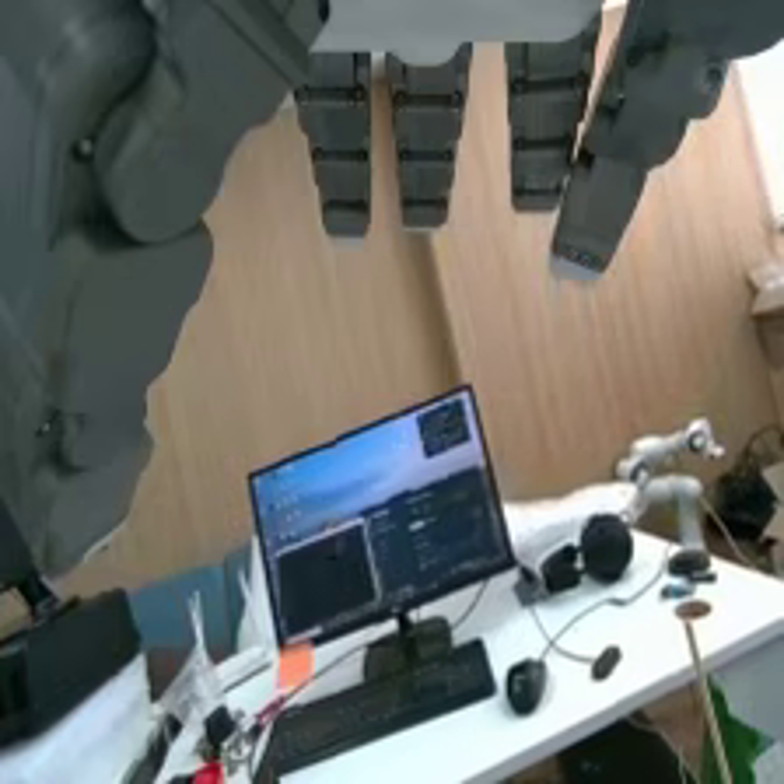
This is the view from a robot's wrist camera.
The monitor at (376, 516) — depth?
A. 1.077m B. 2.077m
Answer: A
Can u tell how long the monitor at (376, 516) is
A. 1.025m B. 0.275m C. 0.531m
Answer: C
